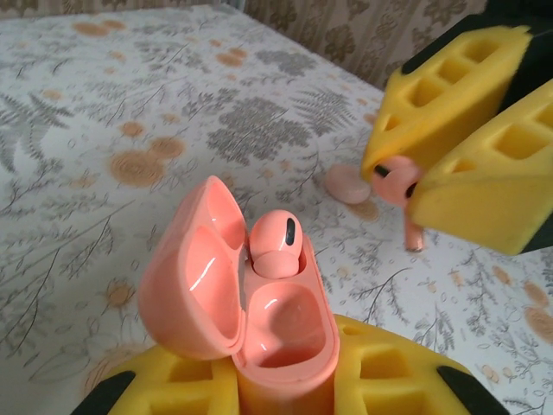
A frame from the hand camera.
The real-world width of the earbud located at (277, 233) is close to 0.014 m.
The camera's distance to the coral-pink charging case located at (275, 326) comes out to 0.074 m.
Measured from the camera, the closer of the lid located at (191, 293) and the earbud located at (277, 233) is the lid.
